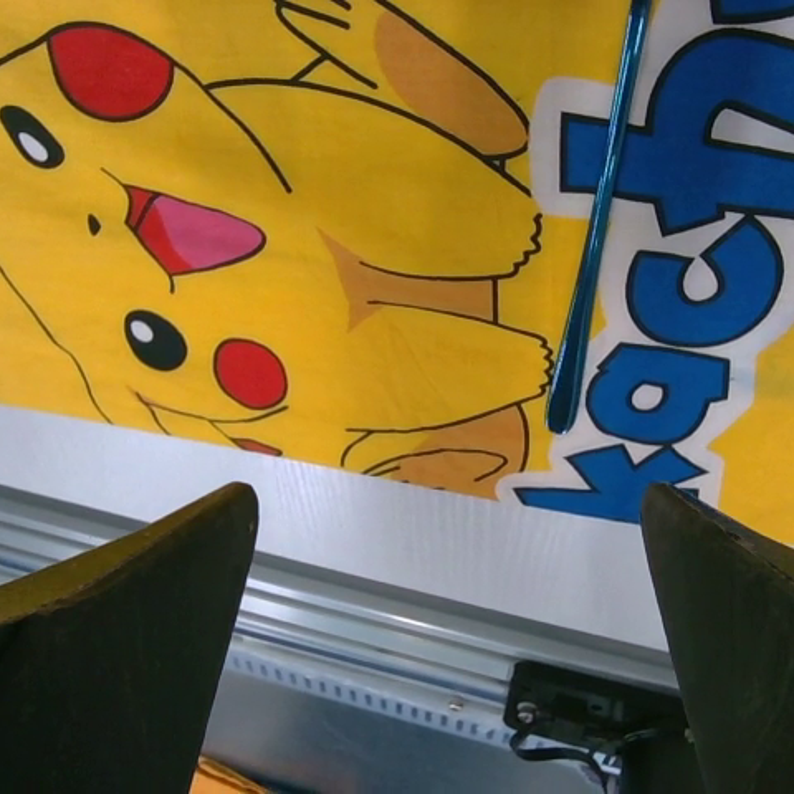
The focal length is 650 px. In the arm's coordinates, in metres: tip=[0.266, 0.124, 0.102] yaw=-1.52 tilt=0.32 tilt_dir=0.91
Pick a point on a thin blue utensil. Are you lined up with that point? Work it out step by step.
Thin blue utensil: pixel (568, 379)
Going straight down, the gripper lands at: (511, 311)
Offset right in the picture ≈ 0.021 m
Offset up in the picture ≈ -0.024 m
Picture right, in the arm's axes = (cos(yaw), sin(yaw)) = (cos(-1.52), sin(-1.52)) = (0.051, -0.999)
Picture up, in the arm's axes = (-sin(yaw), cos(yaw)) = (0.999, 0.051)
Move = offset right × picture right + offset up × picture up = 0.021 × (0.051, -0.999) + (-0.024) × (0.999, 0.051) = (-0.023, -0.022) m
New position = tip + move = (0.266, 0.124) + (-0.023, -0.022) = (0.243, 0.102) m
Distance to move = √((-0.023)² + (-0.022)²) = 0.032 m
Lined up (within 0.02 m)? 0.032 ≥ 0.02, so no
